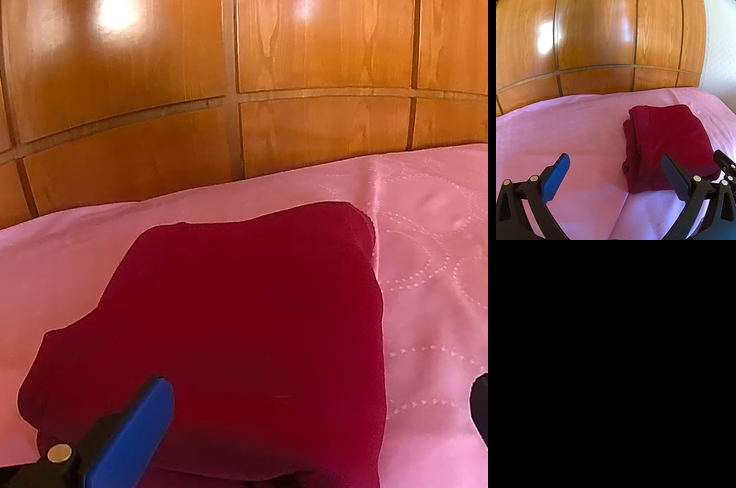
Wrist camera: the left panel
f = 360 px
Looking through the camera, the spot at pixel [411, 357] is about 0.24m away.
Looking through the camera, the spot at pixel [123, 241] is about 0.46m away.
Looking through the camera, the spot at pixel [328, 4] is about 0.55m away.
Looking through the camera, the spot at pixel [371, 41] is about 0.59m away.
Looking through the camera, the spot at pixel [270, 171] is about 0.68m away.
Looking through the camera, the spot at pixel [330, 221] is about 0.30m away.
